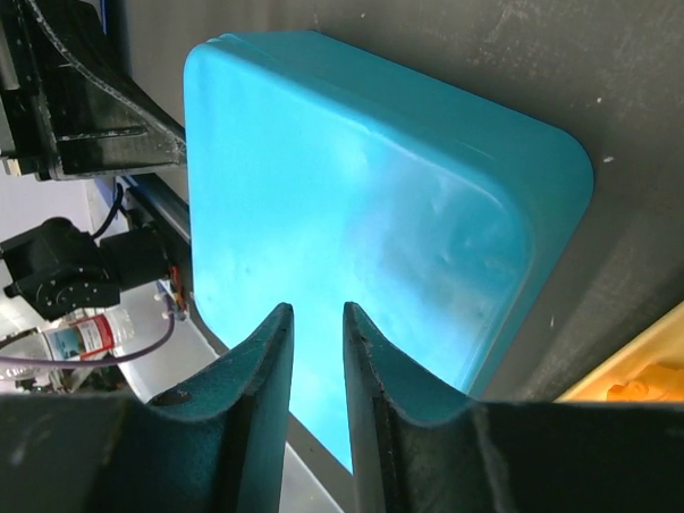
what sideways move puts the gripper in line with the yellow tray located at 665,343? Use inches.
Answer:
5 inches to the right
